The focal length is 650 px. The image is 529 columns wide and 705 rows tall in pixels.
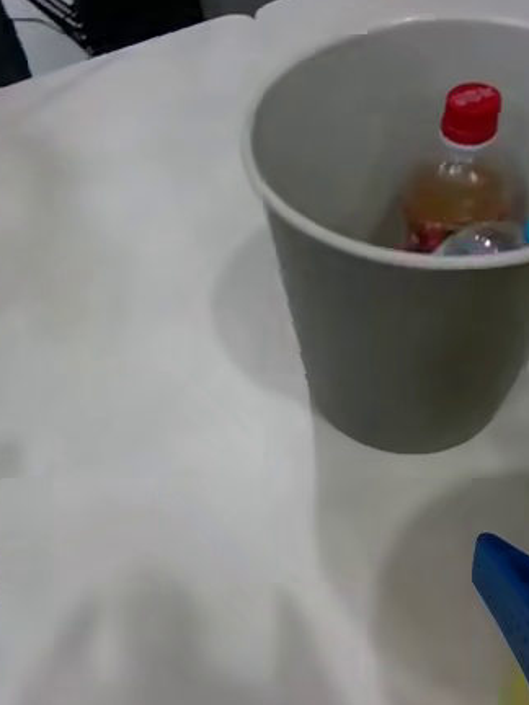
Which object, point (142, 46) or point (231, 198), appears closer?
point (231, 198)

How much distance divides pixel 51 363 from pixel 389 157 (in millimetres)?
325

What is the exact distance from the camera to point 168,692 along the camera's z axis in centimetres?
39.1

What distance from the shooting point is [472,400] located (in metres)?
0.41

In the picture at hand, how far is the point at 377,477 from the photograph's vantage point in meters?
0.47

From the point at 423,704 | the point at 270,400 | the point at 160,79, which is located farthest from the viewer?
the point at 160,79

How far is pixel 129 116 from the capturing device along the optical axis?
2.522ft

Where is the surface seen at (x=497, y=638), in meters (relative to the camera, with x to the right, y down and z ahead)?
(0.145, 0.179, 0.399)

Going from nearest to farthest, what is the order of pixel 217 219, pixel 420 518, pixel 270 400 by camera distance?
pixel 420 518 → pixel 270 400 → pixel 217 219

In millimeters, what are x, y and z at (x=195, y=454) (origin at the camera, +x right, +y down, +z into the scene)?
(-54, 79, 492)

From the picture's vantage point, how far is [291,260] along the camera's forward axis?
0.34 meters

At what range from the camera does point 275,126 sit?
381mm

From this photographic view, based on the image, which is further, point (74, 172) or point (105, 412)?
point (74, 172)

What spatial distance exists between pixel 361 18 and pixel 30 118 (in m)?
0.44

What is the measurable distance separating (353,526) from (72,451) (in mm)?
225

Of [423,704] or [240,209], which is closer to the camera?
[423,704]

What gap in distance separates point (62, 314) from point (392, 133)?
329 mm

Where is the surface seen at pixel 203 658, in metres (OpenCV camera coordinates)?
(-0.039, 0.197, 0.402)

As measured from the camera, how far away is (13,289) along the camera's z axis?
0.61 meters

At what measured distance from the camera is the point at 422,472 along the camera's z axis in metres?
0.47

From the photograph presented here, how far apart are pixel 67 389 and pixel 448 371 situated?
32.1cm

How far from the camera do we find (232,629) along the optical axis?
412 mm

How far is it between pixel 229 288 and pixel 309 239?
29.0cm
